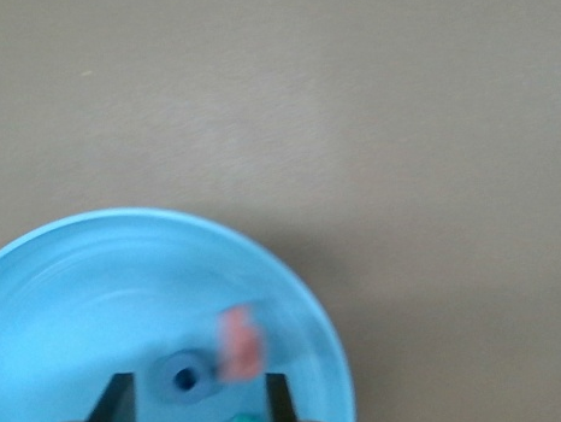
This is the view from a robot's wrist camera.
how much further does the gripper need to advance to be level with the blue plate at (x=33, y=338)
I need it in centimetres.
About 5.7 centimetres
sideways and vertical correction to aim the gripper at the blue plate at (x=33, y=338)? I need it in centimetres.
Left by 8.2 centimetres / up by 0.2 centimetres
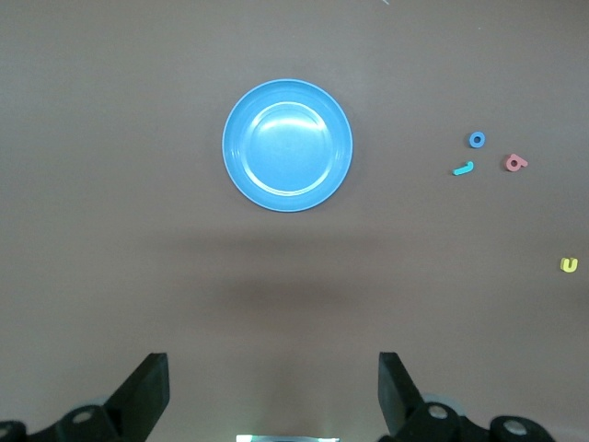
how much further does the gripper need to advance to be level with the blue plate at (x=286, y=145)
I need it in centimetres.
About 41.2 centimetres
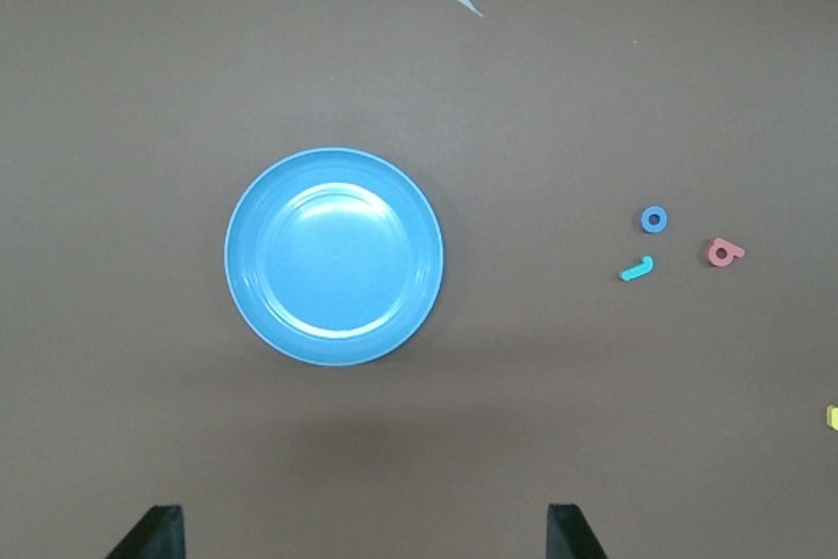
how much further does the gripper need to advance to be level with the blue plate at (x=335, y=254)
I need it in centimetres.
About 41.8 centimetres
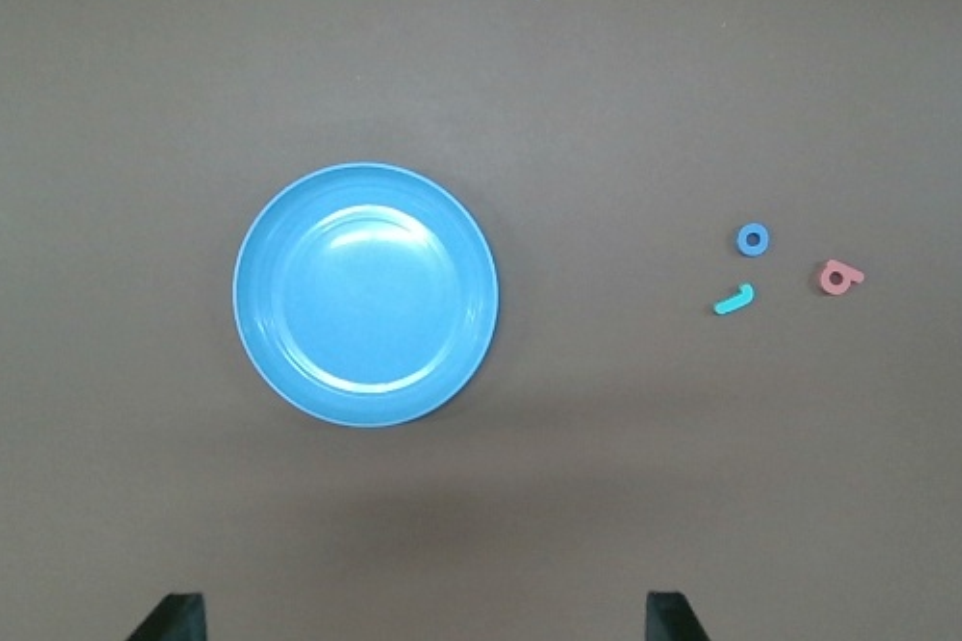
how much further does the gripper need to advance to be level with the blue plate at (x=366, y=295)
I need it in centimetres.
About 41.9 centimetres
